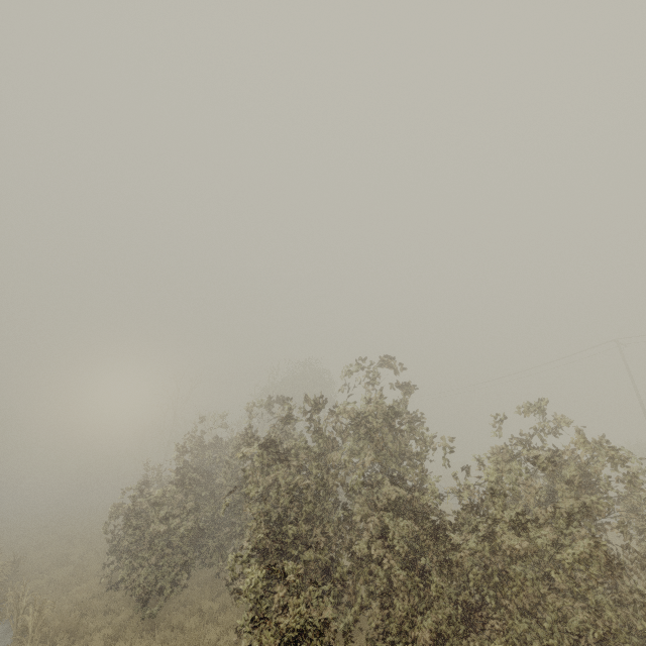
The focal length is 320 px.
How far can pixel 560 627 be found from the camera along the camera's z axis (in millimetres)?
5656

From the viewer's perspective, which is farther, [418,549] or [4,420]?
[4,420]

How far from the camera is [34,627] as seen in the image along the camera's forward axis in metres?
9.66

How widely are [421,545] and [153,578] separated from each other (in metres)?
9.11

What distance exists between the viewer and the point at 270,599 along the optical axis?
296 inches

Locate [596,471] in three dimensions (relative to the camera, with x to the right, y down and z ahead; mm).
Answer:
(6076, 3313, 7188)

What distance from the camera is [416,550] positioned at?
7500mm

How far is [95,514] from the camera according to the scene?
107 ft

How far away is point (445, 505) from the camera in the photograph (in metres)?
23.4

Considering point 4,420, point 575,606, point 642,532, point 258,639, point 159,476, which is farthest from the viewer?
point 4,420

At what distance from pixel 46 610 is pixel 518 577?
13621 mm

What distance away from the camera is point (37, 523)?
28906mm

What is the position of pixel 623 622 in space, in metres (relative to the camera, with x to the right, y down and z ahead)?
(5.73, 5.72, 6.17)

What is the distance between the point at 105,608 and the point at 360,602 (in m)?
10.6

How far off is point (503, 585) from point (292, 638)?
4058 mm

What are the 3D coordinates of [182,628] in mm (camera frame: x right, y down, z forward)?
(-4451, 9653, 10211)

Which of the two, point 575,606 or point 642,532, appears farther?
point 642,532

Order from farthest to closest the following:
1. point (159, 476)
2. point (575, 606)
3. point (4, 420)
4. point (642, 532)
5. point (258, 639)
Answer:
point (4, 420)
point (159, 476)
point (642, 532)
point (575, 606)
point (258, 639)

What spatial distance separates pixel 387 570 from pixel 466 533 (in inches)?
77.2

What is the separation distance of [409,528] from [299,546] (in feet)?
10.3

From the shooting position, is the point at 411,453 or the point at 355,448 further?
the point at 411,453
